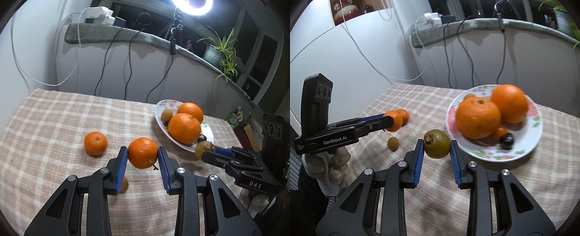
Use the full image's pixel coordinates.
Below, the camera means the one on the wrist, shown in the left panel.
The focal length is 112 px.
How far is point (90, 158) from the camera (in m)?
0.160
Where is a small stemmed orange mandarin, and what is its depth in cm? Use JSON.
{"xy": [142, 152], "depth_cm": 11.2}
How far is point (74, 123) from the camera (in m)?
0.194
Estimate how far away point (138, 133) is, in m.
0.233
